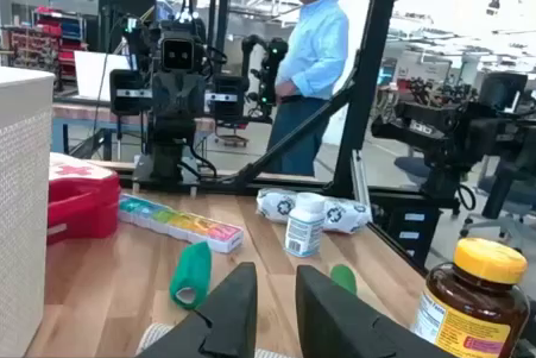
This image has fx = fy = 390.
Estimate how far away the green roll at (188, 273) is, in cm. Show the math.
Actual size: about 3.9 cm
Edges: (176, 269), (209, 280)
Size in pixels = sqrt((209 - 176)^2 + (280 - 269)^2) = 35 px
Depth = focal length * actual size / size in pixels = 390 * 3.9 / 35 = 43.5 cm
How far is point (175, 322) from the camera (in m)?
0.378
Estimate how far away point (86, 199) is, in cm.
51.0
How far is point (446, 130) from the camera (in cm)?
85.5
